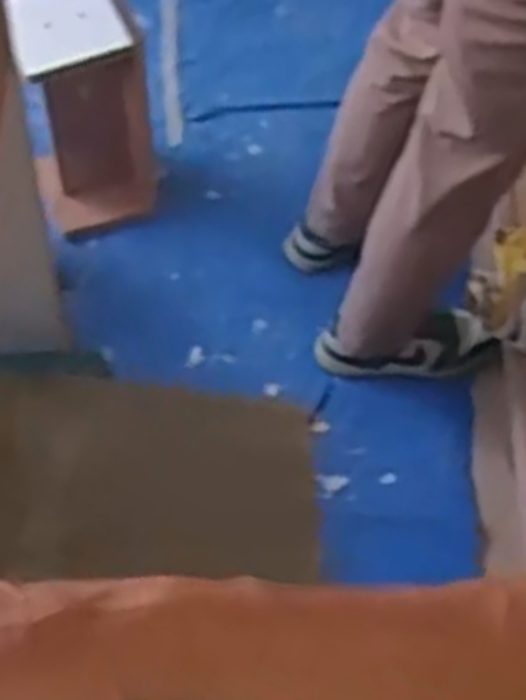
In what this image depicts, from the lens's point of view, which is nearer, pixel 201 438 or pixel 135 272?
pixel 201 438

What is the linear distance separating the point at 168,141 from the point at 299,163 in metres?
0.235

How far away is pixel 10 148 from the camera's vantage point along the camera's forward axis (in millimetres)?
904

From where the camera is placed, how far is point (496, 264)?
1668mm

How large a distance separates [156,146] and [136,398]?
3.594 ft

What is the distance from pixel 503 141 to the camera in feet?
4.157

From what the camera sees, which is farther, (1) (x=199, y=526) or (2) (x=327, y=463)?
(2) (x=327, y=463)

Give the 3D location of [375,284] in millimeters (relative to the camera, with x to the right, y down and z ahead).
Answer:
(142, -83, 1501)

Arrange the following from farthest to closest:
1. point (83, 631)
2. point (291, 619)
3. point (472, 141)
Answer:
point (472, 141) > point (291, 619) > point (83, 631)

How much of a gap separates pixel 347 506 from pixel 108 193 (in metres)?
0.678

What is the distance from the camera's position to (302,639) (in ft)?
1.291

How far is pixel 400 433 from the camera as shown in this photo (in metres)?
1.695

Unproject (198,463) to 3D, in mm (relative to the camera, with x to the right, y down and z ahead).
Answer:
(-54, 94, 944)

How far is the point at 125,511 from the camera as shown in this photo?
907mm

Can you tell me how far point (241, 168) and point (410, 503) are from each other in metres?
0.706

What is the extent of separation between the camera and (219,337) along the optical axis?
178.5cm

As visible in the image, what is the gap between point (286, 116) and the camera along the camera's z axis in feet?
6.876

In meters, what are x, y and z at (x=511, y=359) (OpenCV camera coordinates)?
(0.359, 0.015, 1.720)

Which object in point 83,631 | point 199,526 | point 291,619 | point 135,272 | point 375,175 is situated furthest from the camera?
point 135,272

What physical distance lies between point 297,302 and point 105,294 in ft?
1.027

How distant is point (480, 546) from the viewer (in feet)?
5.400

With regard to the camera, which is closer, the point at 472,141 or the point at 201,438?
the point at 201,438

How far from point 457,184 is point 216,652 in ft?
3.244
